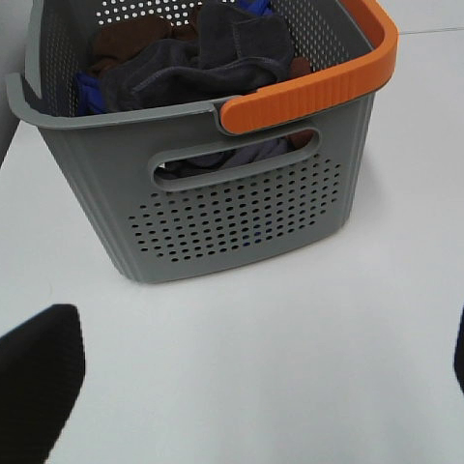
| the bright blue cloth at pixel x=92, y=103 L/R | left |
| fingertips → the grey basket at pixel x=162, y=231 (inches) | 10.3 |
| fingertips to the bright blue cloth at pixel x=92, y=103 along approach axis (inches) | 16.0 |
